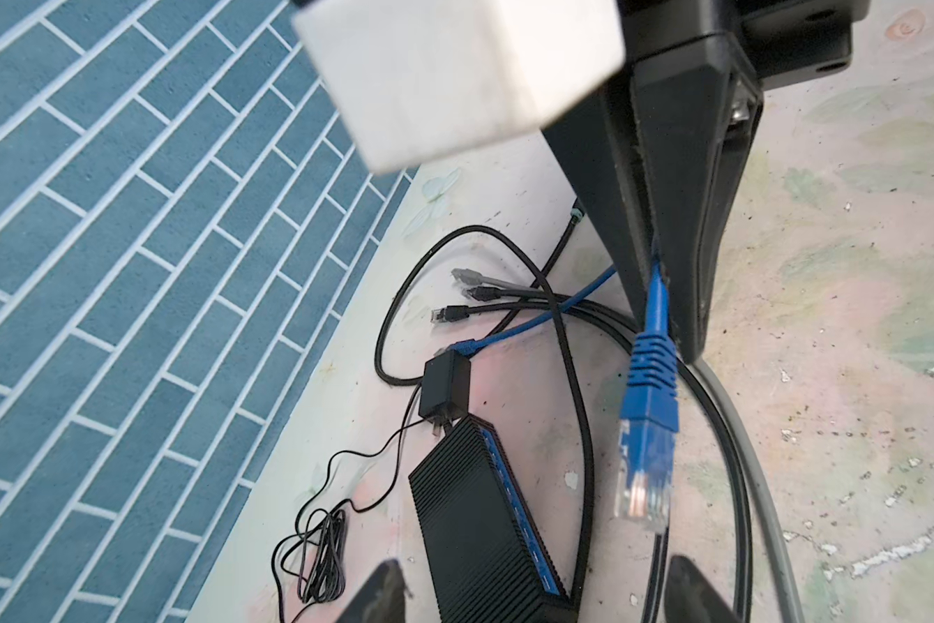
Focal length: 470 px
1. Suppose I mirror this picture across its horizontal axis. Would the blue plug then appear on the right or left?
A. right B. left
A.
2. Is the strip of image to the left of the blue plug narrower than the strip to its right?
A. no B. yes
A.
